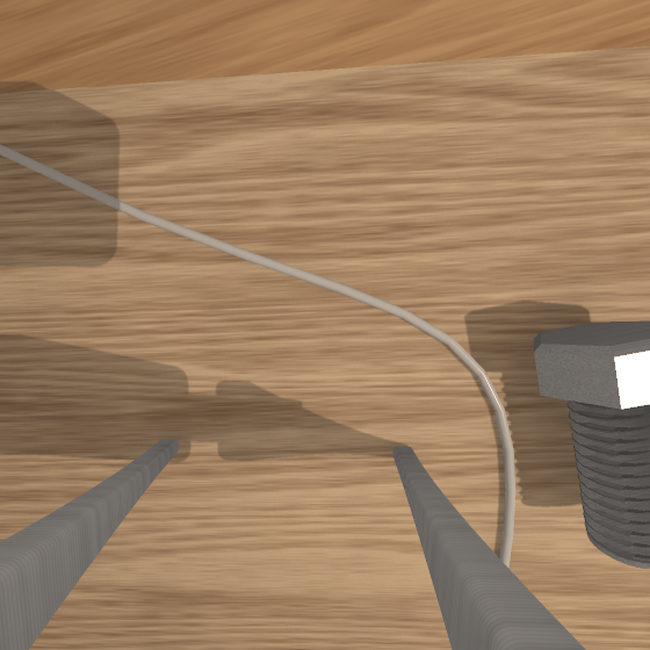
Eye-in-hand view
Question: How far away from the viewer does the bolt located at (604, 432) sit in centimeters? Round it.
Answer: About 9 cm

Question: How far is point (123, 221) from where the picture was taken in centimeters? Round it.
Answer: About 11 cm

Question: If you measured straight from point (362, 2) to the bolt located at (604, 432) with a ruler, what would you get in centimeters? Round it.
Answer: About 14 cm

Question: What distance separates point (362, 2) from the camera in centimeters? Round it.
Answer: About 10 cm

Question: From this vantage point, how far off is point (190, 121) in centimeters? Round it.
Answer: About 10 cm

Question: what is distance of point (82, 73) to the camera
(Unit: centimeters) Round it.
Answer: About 11 cm

